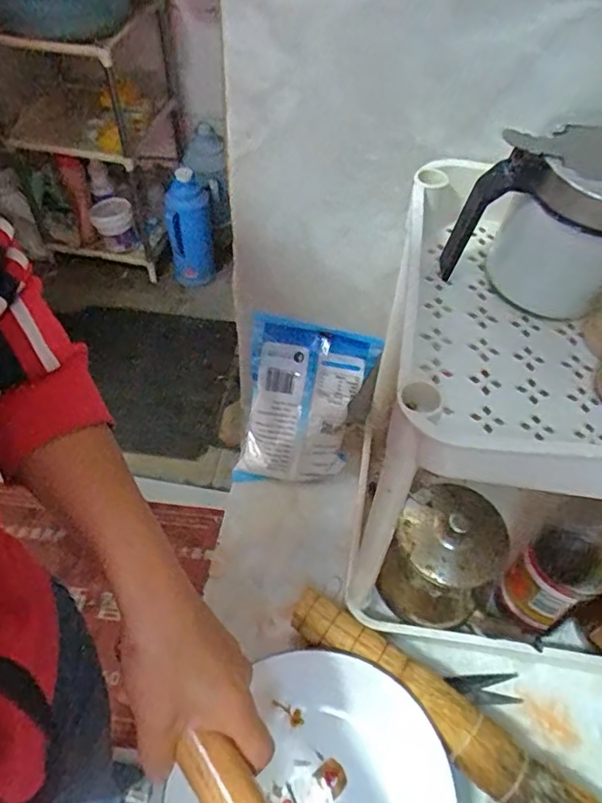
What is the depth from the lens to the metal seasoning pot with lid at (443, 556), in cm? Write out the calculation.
Edge pixels: (468, 487), (418, 626)
True size across the line of sight ≈ 11.6 cm
Size in pixels = √((468 - 418)² + (626 - 487)²) = 148 px
Focal length ≈ 590 px
Distance = focal length · true size / size in pixels = 590 · 11.6 / 148 = 46.2 cm
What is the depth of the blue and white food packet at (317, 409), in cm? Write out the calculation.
Edge pixels: (317, 325), (296, 483)
True size across the line of sight ≈ 15.2 cm
Size in pixels = √((317 - 296)² + (483 - 325)²) = 159 px
Distance = focal length · true size / size in pixels = 590 · 15.2 / 159 = 56.4 cm
